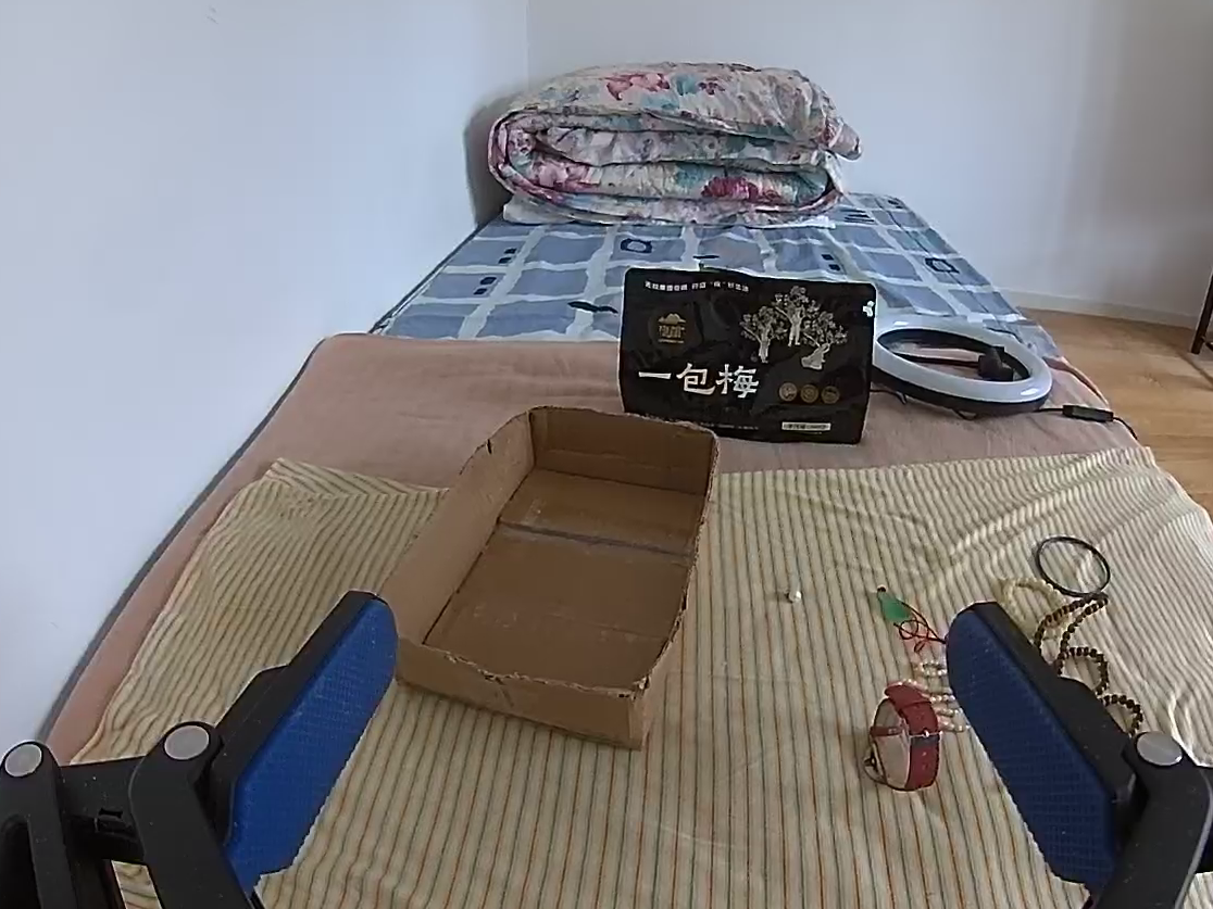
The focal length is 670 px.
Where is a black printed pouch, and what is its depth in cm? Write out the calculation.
Location: (730, 352)
Edges: (621, 344), (870, 366)
Span in the image = √((870 − 621)² + (366 − 344)²) = 250 px
Real span ≈ 23.3 cm
Distance from the camera = focal length × real span / span in the image = 670 × 23.3 / 250 = 62.4 cm
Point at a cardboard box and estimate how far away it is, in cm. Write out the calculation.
Location: (538, 597)
Edges: (425, 526), (686, 593)
Span in the image = √((686 − 425)² + (593 − 526)²) = 269 px
Real span ≈ 18.4 cm
Distance from the camera = focal length × real span / span in the image = 670 × 18.4 / 269 = 45.8 cm
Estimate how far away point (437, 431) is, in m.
0.626
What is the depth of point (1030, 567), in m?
0.472
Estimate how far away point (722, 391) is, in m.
0.627
